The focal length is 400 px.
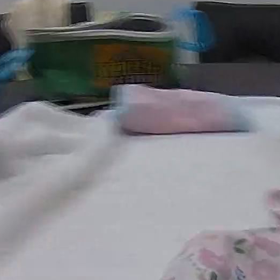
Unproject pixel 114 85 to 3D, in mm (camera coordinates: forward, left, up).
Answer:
(740, 47, 102)

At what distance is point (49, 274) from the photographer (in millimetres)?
272

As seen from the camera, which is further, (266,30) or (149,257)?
(266,30)

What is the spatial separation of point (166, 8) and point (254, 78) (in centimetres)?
185.3

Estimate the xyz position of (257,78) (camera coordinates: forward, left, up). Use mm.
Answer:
(887, -263, 148)

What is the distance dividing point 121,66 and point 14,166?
368mm

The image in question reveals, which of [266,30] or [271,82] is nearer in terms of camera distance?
[271,82]

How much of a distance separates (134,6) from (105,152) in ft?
7.454

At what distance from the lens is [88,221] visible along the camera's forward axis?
33.8 centimetres

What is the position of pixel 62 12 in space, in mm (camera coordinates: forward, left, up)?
(1778, 359, 603)

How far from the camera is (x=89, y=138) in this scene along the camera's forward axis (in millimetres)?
483

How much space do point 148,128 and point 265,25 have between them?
142.4cm

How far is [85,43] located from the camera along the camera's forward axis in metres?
0.710

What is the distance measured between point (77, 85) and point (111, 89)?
0.064 meters

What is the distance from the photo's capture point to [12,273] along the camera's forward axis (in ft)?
0.899

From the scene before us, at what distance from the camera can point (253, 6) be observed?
1.763m

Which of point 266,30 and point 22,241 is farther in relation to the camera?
point 266,30

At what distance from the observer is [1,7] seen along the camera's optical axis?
2403mm

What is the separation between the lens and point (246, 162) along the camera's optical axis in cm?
44.4

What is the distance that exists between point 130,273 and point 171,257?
3.5 centimetres

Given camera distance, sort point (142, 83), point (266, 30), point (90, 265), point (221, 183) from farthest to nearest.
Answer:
point (266, 30) → point (142, 83) → point (221, 183) → point (90, 265)

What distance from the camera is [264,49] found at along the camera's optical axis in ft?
5.745

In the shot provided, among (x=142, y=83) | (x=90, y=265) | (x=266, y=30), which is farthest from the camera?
(x=266, y=30)
